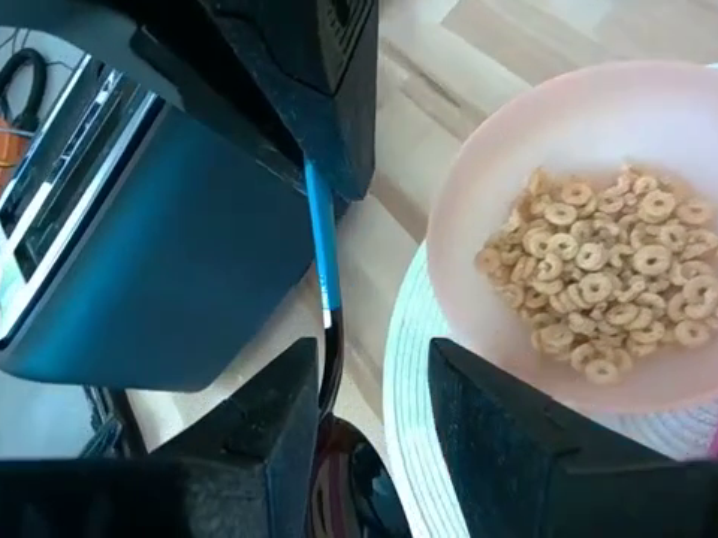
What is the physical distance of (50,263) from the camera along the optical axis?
269 millimetres

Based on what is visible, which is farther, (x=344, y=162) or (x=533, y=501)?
(x=344, y=162)

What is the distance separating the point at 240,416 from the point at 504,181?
27.0 centimetres

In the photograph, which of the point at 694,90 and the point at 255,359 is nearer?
the point at 694,90

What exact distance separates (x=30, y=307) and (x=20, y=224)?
5.9 cm

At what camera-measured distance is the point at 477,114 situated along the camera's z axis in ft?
1.164

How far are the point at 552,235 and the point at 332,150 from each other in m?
0.227

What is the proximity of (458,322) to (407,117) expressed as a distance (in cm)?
19.4

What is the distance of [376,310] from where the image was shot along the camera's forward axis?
1.180ft

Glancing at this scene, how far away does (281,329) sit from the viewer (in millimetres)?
398

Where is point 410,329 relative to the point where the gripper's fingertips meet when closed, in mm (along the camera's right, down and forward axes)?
(32, 22, 231)

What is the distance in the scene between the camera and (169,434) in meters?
0.434

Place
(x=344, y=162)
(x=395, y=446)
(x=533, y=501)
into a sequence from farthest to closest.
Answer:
(x=395, y=446)
(x=344, y=162)
(x=533, y=501)

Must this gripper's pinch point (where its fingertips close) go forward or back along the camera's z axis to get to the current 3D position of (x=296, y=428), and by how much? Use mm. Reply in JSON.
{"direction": "back", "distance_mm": 37}

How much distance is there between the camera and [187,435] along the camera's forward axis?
62mm

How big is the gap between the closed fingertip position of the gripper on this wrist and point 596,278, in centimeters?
20.0

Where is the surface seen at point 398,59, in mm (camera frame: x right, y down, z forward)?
(32, -173, 401)

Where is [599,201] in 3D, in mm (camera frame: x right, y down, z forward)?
(138, -39, 287)

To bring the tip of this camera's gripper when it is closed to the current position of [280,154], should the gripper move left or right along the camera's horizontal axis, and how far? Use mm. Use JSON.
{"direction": "left", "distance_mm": 19}

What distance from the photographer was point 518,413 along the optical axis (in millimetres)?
71

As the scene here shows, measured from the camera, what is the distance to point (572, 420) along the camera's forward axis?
69mm

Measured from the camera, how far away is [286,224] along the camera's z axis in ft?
1.113

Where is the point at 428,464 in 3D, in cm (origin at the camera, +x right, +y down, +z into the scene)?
(4.4, 12.6, 31.4)

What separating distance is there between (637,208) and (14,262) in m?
0.370

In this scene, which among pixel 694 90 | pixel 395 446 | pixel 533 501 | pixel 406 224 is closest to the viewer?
pixel 533 501

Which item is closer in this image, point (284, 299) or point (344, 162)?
point (344, 162)

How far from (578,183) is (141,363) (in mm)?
308
